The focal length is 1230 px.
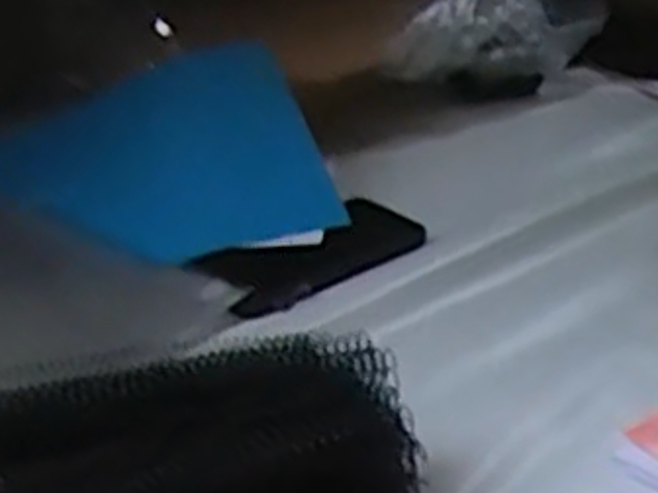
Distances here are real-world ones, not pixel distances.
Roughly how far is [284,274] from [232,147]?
0.483 feet

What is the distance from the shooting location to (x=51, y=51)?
4.069 ft

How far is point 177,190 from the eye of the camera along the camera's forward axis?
92.2cm

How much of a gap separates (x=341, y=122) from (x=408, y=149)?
63 millimetres

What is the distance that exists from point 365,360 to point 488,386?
142 mm

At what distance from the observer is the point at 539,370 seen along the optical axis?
2.557ft

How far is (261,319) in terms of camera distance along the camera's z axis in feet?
2.67

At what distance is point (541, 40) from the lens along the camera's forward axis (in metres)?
1.17

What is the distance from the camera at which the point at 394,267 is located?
0.87 meters

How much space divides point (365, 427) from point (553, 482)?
138 mm

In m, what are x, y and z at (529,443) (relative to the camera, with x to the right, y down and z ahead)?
(0.119, 0.117, 0.719)

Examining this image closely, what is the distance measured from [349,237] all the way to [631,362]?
22.5 cm

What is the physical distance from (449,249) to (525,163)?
16.2 centimetres

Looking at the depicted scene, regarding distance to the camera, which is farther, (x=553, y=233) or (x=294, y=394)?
(x=553, y=233)

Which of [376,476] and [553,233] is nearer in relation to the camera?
[376,476]

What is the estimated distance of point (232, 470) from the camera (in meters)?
0.58

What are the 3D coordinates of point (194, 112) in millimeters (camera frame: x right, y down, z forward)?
(-104, -104, 991)

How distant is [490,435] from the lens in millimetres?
720

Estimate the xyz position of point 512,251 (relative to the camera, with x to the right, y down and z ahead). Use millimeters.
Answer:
(133, 4, 890)

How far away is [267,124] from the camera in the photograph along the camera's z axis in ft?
3.16
